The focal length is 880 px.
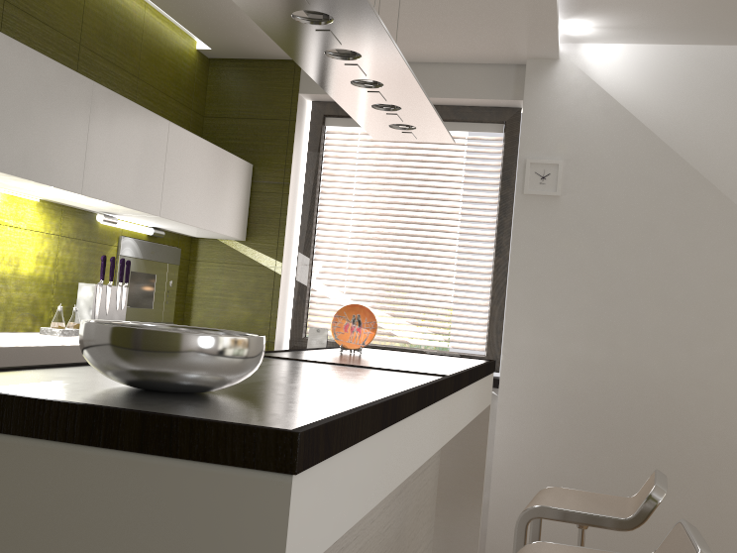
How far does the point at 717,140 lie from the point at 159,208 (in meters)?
2.68

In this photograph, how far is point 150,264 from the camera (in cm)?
451

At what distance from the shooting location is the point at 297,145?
4968 mm

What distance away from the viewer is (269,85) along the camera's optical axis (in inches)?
195

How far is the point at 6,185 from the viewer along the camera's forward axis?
318 centimetres

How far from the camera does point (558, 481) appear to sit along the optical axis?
4.37 meters

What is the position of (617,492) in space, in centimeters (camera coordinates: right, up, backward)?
(121, -105, -430)

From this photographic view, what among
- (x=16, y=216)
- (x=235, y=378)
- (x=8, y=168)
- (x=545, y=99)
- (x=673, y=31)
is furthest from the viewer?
(x=545, y=99)

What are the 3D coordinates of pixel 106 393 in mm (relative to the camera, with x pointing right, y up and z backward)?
(-402, -180, -1342)

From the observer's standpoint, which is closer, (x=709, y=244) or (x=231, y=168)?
(x=709, y=244)

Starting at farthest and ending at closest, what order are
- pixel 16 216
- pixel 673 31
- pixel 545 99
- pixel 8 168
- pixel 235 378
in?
pixel 545 99 → pixel 673 31 → pixel 16 216 → pixel 8 168 → pixel 235 378

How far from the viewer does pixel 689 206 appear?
4306mm

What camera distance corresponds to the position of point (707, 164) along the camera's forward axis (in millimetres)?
4299

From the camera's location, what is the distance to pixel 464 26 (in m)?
4.11

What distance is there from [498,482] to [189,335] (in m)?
3.35

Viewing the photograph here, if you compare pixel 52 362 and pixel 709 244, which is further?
pixel 709 244

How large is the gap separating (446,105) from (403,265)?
36.1 inches

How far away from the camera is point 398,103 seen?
2.89 metres

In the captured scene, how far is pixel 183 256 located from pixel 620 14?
8.53 ft

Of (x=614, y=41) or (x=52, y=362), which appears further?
(x=614, y=41)

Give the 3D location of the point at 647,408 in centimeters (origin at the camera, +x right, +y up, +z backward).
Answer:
(135, -64, -429)

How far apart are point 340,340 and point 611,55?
216cm

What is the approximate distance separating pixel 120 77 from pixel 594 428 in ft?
9.32
